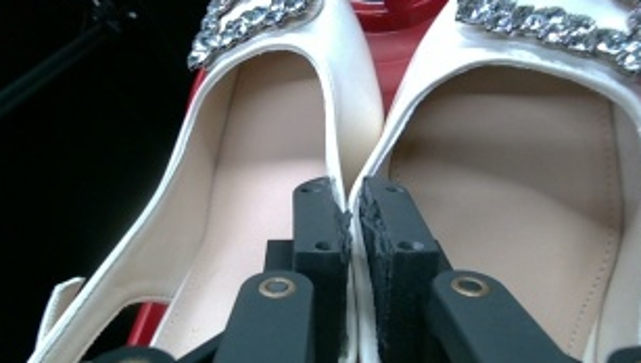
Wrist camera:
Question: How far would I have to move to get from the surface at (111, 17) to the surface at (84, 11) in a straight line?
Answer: 6.2 cm

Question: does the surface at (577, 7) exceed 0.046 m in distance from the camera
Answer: yes

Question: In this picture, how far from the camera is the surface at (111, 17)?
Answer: 113.7 cm

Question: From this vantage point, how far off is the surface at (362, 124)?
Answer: 13.8 cm

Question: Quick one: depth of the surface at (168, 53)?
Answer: 123.7 cm

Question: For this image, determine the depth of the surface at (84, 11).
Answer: 110.2 cm

